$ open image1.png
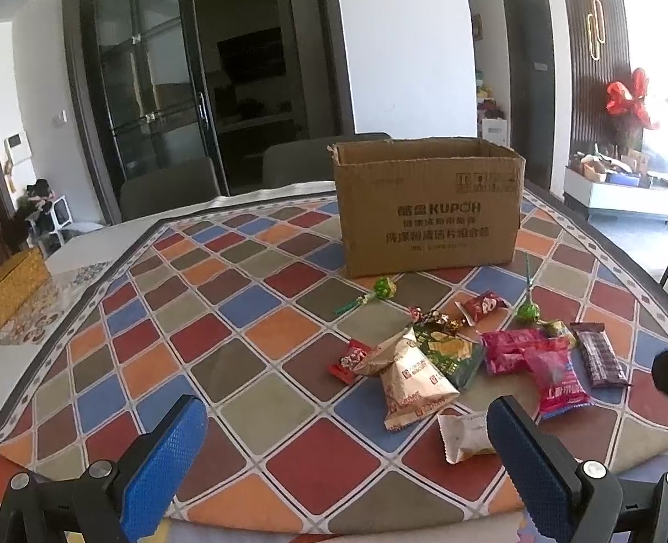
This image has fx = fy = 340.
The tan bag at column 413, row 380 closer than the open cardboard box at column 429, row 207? yes
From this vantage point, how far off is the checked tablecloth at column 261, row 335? 36.6 cm
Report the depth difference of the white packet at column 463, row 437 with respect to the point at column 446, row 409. -4.9 cm
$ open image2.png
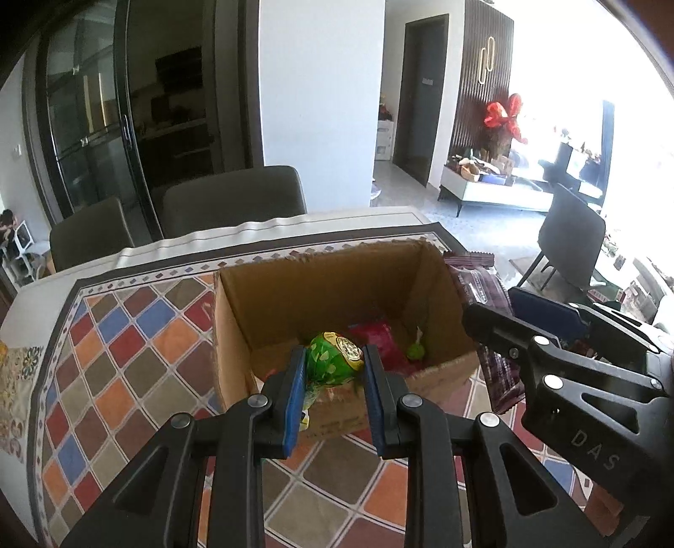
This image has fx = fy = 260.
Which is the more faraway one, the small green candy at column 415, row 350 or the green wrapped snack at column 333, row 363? the small green candy
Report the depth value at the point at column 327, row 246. 52.2 cm
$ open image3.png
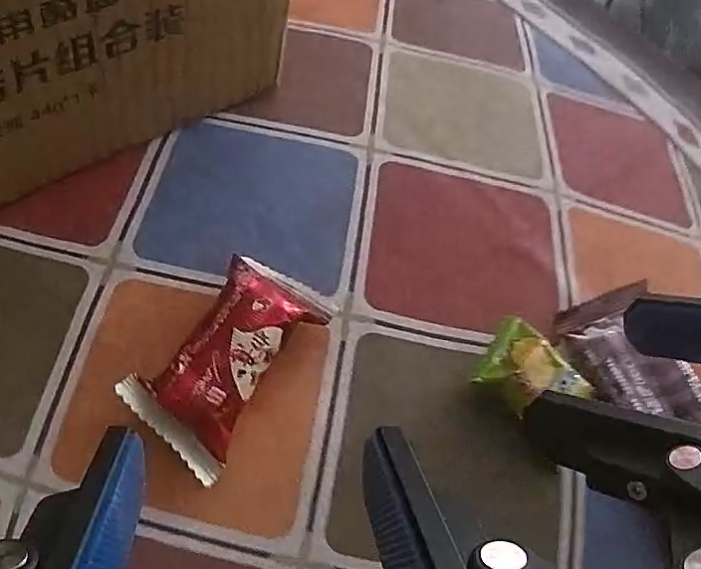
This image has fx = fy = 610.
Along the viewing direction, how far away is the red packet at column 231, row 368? 15.1 cm
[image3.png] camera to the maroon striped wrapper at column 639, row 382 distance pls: 18.1 cm
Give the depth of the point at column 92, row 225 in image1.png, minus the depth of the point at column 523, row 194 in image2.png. -42.5 cm
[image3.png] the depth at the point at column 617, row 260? 22.0 cm
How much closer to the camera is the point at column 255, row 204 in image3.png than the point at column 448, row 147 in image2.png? 185.8 cm
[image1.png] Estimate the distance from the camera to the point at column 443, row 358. 28.1 cm
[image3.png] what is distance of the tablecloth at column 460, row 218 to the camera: 21.7 cm
